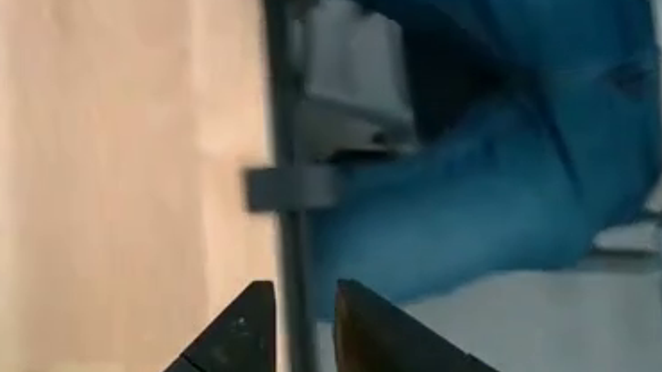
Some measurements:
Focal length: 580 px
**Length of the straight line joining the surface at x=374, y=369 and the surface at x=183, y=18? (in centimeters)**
roughly 28.0 centimetres

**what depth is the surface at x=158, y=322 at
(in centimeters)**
roughly 28.9 centimetres

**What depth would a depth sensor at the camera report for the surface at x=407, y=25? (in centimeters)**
roughly 84.3 centimetres

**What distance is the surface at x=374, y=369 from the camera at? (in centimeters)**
roughly 7.9 centimetres

